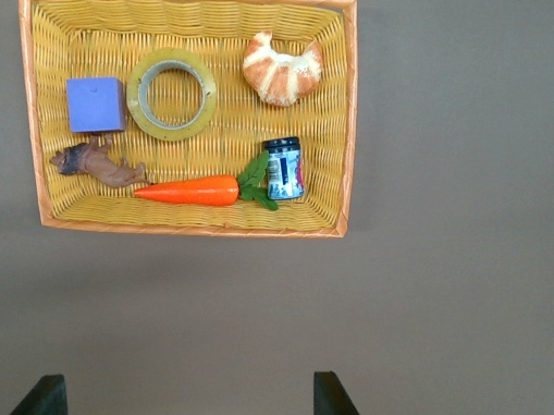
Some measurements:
Question: If x-coordinates increased from the right edge toward the left edge, would the croissant @ column 283, row 77 have a higher x-coordinate than the cube @ column 94, row 98?
Answer: no

Question: To make the small can @ column 285, row 180 bump the cube @ column 94, row 98 by a sideways shove, should the shove go rightward or leftward, as the camera sees it?
Answer: leftward

Question: In the camera image, does the small can @ column 285, row 180 fail to be on the gripper's right?
Answer: no

Question: If this picture were rotated 90 degrees counterclockwise, which of the croissant @ column 283, row 77 or the small can @ column 285, row 180 would be further left?
Answer: the croissant

